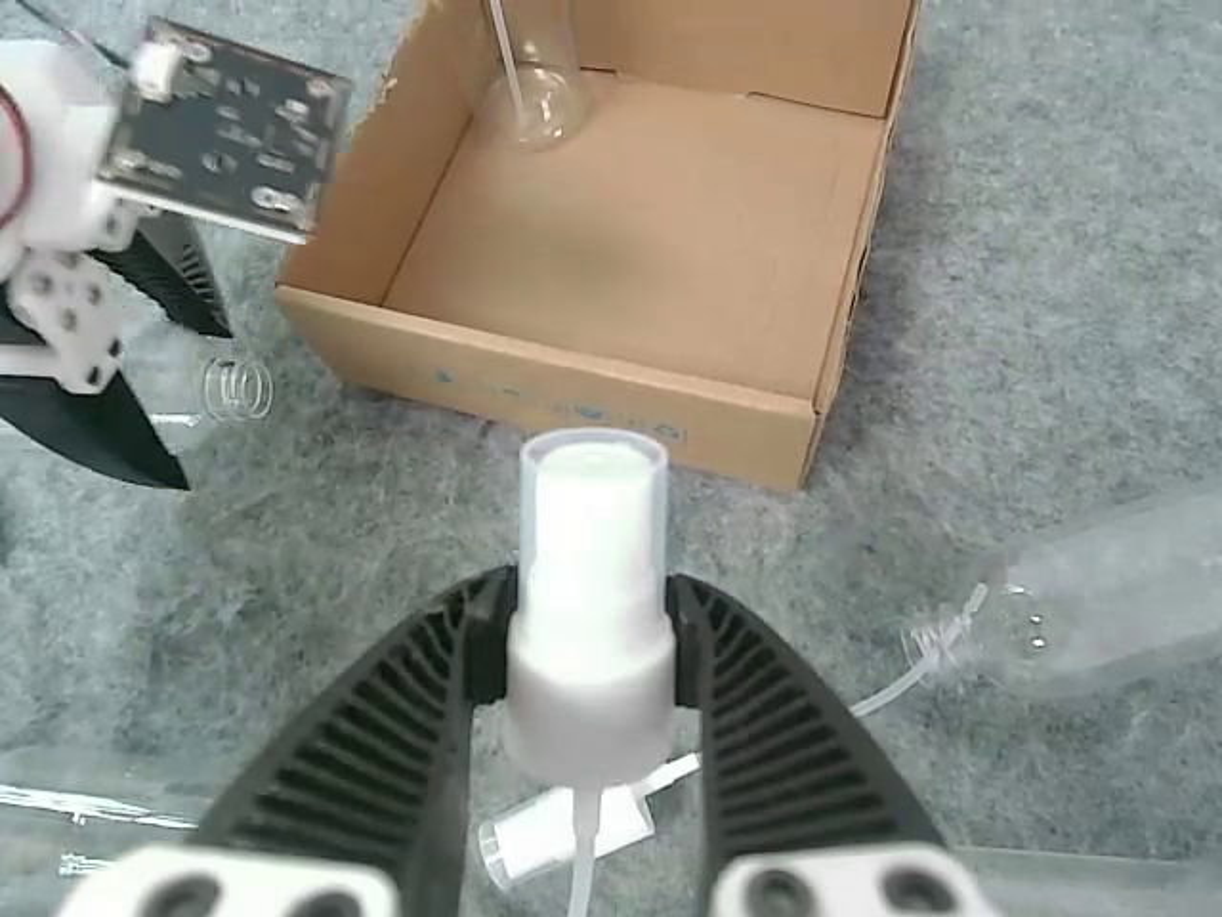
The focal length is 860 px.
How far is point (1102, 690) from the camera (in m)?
0.278
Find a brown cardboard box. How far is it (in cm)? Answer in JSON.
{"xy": [652, 276], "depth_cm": 36.8}
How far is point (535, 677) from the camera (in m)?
0.121
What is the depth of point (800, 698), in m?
0.105
